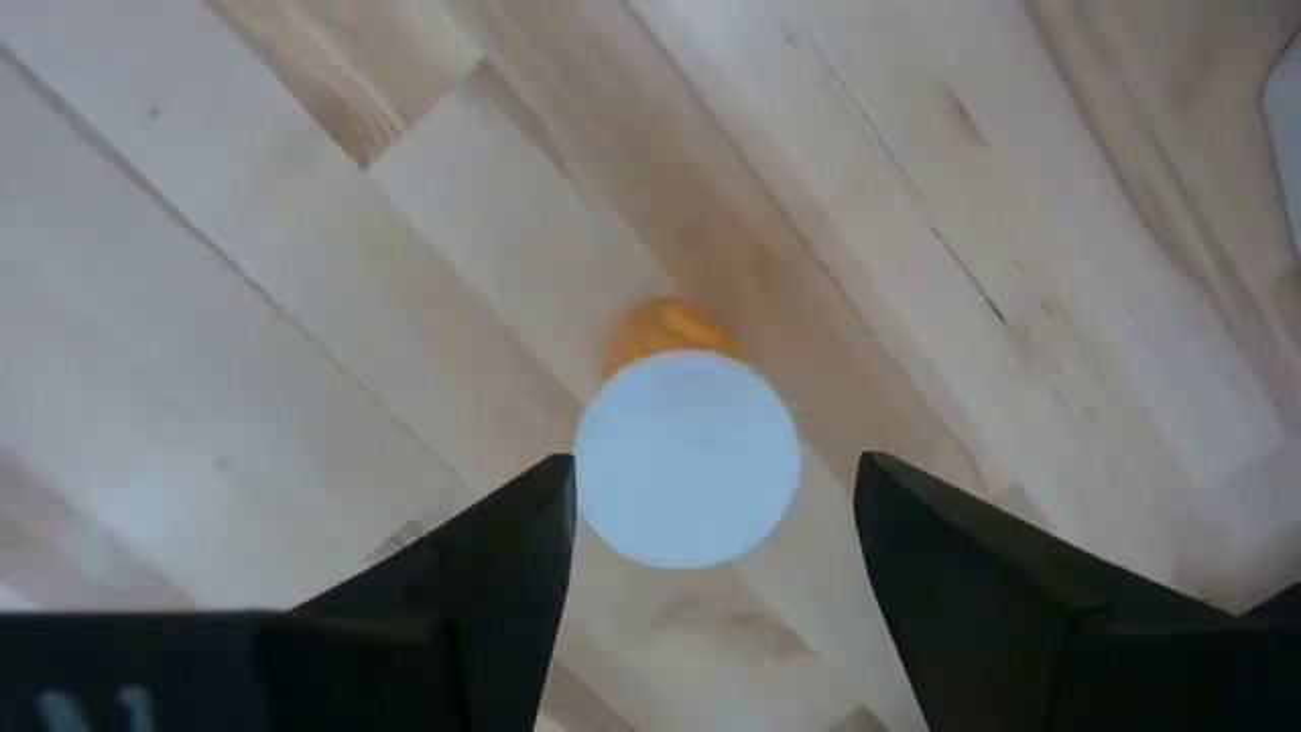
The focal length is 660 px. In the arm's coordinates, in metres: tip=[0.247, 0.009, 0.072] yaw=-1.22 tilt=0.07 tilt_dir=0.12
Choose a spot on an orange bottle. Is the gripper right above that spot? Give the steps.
Orange bottle: at (688, 452)
Spot straight below the gripper: (717, 461)
Offset right in the picture ≈ -0.006 m
Offset up in the picture ≈ 0.001 m
Picture right, in the arm's axes = (cos(yaw), sin(yaw)) = (cos(-1.22), sin(-1.22)) = (0.344, -0.939)
Picture up, in the arm's axes = (-sin(yaw), cos(yaw)) = (0.939, 0.344)
Move = offset right * picture right + offset up * picture up = -0.006 * (0.344, -0.939) + 0.001 * (0.939, 0.344) = (-0.001, 0.006) m
Target = tip + move = (0.247, 0.009) + (-0.001, 0.006) = (0.246, 0.015) m
Length of the move = sqrt((-0.001)^2 + 0.006^2) = 0.006 m
Lined up (within 0.02 m)? 0.006 < 0.02, so yes
